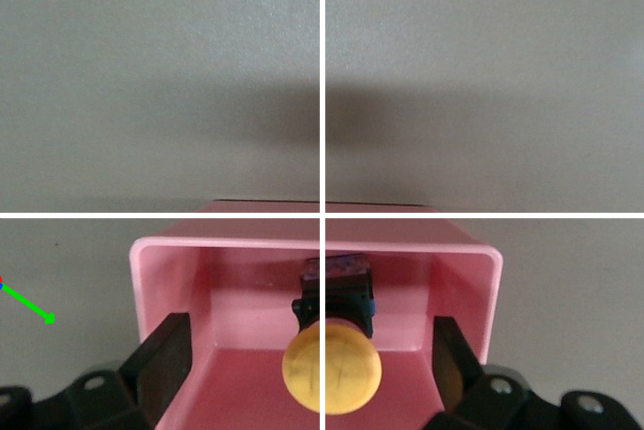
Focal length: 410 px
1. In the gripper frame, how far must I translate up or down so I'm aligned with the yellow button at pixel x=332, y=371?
You need 14 millimeters down.
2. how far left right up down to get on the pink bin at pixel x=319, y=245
Approximately 2 millimeters right and 32 millimeters up.
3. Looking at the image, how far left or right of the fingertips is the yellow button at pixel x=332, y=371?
I'd say 7 millimeters right.
